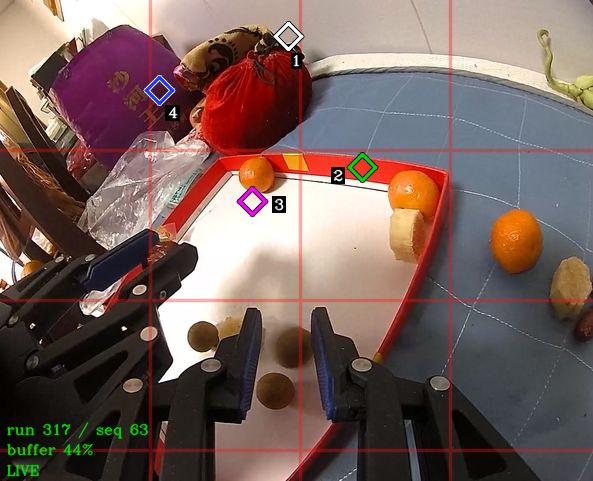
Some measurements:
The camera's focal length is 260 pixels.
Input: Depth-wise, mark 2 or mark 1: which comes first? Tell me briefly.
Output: Mark 2.
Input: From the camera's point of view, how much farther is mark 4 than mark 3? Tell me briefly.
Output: About 5.1 inches.
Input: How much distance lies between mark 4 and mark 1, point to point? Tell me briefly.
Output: Approximately 10.2 inches.
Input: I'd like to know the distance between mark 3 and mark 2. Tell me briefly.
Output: That's roughly 4.7 inches.
